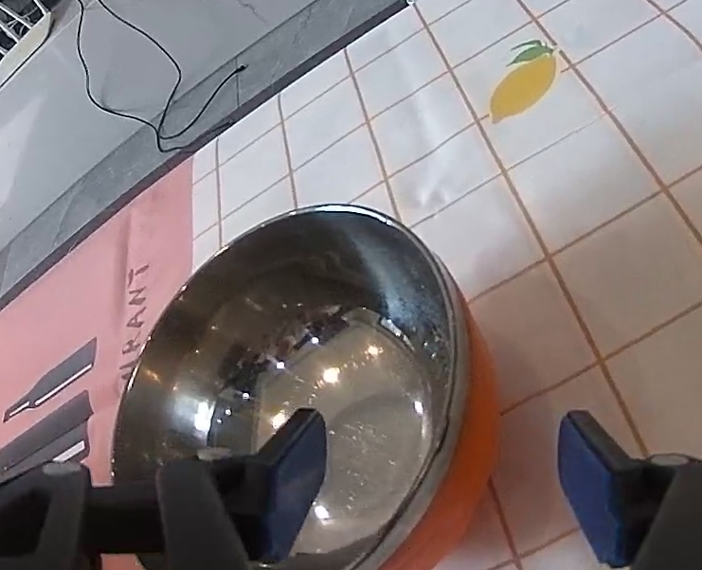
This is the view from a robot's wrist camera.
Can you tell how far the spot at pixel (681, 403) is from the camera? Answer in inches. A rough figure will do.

Depth: 8 inches.

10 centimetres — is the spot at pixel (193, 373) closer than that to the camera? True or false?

False

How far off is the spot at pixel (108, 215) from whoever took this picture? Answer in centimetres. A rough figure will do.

It's about 142 centimetres away.

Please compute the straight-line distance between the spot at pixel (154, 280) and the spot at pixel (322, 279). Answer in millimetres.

Straight line: 203 millimetres.

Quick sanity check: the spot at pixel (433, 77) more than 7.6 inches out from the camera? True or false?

True

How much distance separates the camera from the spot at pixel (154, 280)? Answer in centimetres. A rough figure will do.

Around 39 centimetres.

